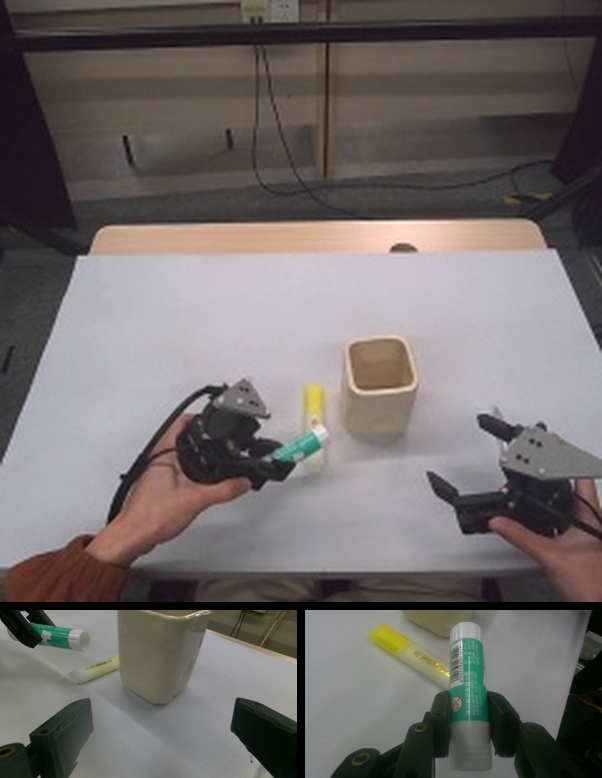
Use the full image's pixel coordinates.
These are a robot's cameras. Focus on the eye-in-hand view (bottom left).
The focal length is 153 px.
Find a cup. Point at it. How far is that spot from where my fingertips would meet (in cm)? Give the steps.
Where the fingertips would meet: at (160, 702), depth ~ 11.2 cm
Cup: at (159, 652), depth ~ 14.3 cm
Forward = object depth - fingertip depth = 14.3 - 11.2 = 3.1 cm
Right of the fingertips ~ 0.2 cm
Down from the fingertips ~ -4.5 cm
Straight-line distance = sqrt(forward**2 + right**2 + down**2) = sqrt(3.1**2 + 0.2**2 + (-4.5)**2) = 5.5 cm
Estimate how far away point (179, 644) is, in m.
0.141
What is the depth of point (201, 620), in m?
0.151
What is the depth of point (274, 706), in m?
0.217
